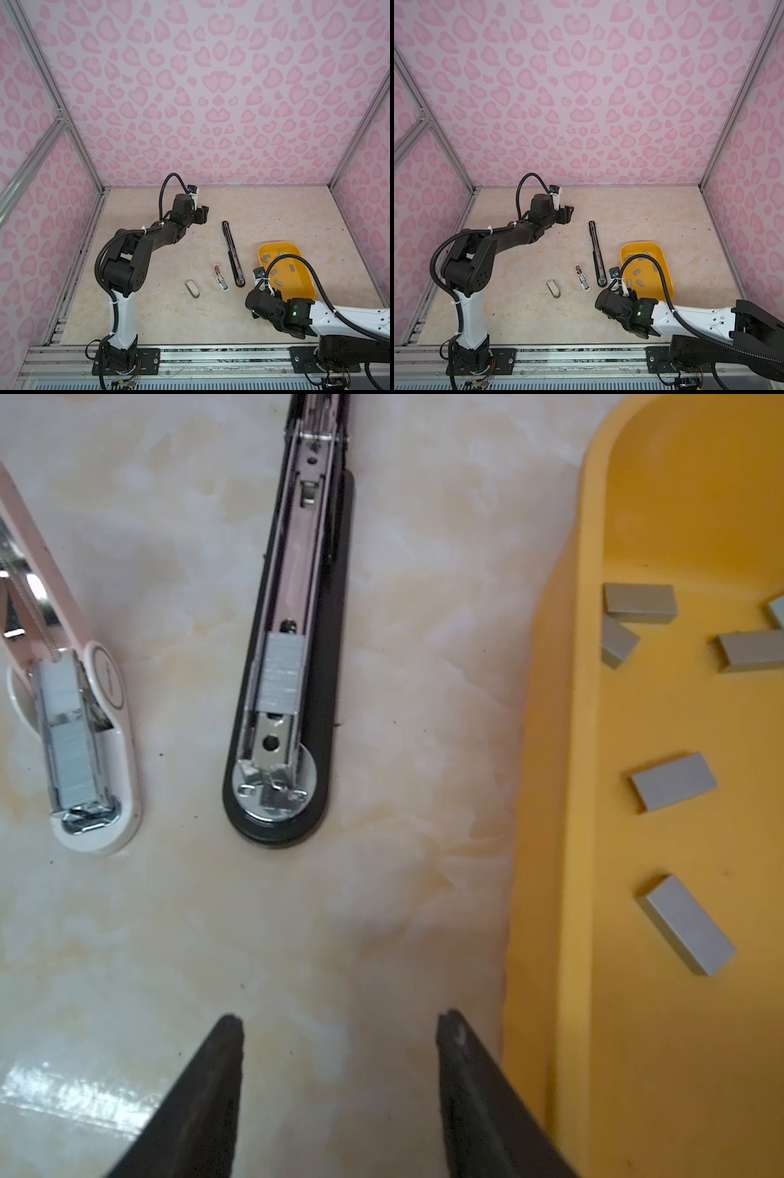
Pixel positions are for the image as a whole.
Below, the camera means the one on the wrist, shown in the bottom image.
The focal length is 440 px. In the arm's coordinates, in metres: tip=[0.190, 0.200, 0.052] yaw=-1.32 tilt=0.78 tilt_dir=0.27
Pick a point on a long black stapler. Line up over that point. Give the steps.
Long black stapler: at (297, 564)
Where the gripper would land: (337, 1005)
Offset right in the picture ~ -0.012 m
Offset up in the picture ~ 0.132 m
Picture right, in the arm's axes = (cos(yaw), sin(yaw)) = (cos(-1.32), sin(-1.32)) = (0.248, -0.969)
Picture up, in the arm's axes = (-sin(yaw), cos(yaw)) = (0.969, 0.248)
Move = offset right * picture right + offset up * picture up = -0.012 * (0.248, -0.969) + 0.132 * (0.969, 0.248) = (0.125, 0.044) m
Goal = tip + move = (0.190, 0.200) + (0.125, 0.044) = (0.315, 0.244) m
Length of the move = sqrt(0.125**2 + 0.044**2) = 0.133 m
Already lined up (within 0.02 m)? 0.133 >= 0.02, so no
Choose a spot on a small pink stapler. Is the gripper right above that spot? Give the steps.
Small pink stapler: at (40, 617)
Where the gripper would land: (337, 1005)
Offset right in the picture ~ -0.092 m
Offset up in the picture ~ 0.109 m
Picture right, in the arm's axes = (cos(yaw), sin(yaw)) = (cos(-1.32), sin(-1.32)) = (0.248, -0.969)
Picture up, in the arm's axes = (-sin(yaw), cos(yaw)) = (0.969, 0.248)
Move = offset right * picture right + offset up * picture up = -0.092 * (0.248, -0.969) + 0.109 * (0.969, 0.248) = (0.083, 0.116) m
Goal = tip + move = (0.190, 0.200) + (0.083, 0.116) = (0.273, 0.316) m
Length of the move = sqrt(0.083**2 + 0.116**2) = 0.143 m
Lined up (within 0.02 m)? 0.143 >= 0.02, so no
